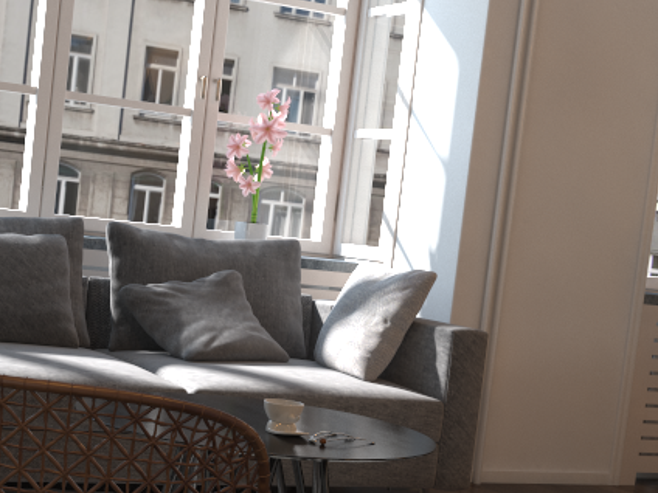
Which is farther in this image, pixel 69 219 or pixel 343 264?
pixel 343 264

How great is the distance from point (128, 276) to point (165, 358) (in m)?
0.45

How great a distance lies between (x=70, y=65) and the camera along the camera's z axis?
179 ft

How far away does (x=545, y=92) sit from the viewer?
5545 millimetres

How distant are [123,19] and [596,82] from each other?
50.7 metres

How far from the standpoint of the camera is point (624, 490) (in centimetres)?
575

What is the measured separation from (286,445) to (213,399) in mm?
641

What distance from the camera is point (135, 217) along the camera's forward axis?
5463 cm

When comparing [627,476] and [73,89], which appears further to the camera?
[73,89]

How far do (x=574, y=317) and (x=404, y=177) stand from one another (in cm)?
90

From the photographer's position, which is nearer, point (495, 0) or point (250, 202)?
point (495, 0)

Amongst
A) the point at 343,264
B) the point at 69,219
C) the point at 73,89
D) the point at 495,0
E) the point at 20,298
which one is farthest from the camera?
the point at 73,89

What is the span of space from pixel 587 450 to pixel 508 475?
410 millimetres

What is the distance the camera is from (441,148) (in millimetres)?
5559

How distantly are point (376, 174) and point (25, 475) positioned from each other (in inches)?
1962

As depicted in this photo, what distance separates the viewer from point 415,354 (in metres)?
4.88

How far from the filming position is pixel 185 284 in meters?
5.01

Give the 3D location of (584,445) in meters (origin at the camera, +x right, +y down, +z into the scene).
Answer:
(1.05, 0.83, 5.77)

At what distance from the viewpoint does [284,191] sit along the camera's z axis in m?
55.0

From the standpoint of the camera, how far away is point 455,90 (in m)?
5.51

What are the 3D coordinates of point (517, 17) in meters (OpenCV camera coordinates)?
(0.72, -0.88, 5.45)

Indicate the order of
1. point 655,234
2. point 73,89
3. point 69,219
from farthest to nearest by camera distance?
point 655,234 → point 73,89 → point 69,219

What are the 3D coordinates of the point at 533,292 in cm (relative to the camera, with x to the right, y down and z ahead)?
(81, 19, 558)
